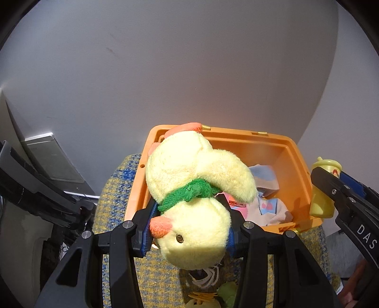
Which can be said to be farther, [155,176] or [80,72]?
[80,72]

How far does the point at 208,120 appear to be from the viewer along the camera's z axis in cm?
36.3

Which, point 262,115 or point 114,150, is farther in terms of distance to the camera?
point 114,150

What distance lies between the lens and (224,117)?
1.175 ft

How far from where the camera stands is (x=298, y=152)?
0.231m

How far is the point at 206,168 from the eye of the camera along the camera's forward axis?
91 millimetres

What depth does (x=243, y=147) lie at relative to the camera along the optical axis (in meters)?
0.269

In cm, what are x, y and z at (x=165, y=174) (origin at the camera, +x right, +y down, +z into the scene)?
(-1.6, 0.9, 9.6)

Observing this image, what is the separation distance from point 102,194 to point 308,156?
647mm

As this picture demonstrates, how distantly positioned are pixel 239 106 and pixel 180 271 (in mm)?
388

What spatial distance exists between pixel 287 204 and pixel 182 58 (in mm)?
365

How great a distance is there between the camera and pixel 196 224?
75 millimetres

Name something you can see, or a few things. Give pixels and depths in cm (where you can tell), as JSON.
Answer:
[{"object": "plain white wall", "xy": [180, 71], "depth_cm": 26.8}, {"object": "grey-framed panel", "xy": [51, 159]}]

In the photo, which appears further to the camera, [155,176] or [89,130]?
[89,130]

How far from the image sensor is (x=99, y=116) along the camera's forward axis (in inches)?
13.18

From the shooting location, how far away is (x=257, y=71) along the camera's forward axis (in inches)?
10.18

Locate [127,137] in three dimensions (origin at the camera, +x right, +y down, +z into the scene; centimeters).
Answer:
(-18.2, -6.9, 39.7)

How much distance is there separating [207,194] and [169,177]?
0.027m
